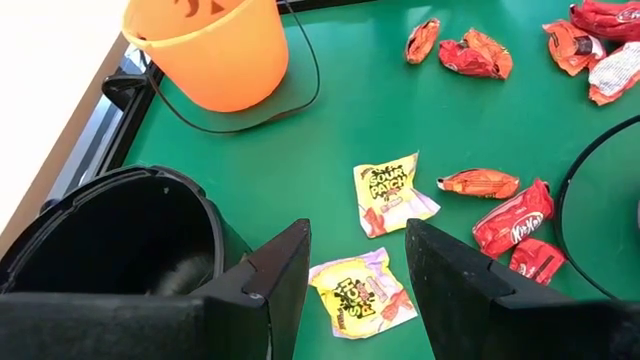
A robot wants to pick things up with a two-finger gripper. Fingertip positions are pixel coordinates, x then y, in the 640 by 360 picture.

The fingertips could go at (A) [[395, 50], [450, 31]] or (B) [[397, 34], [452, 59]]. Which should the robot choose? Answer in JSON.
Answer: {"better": "A", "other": "blocked"}

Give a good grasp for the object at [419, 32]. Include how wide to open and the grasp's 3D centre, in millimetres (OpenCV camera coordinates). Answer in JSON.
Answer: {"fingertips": [[404, 67], [441, 26]], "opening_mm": 87, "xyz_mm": [130, -177, 415]}

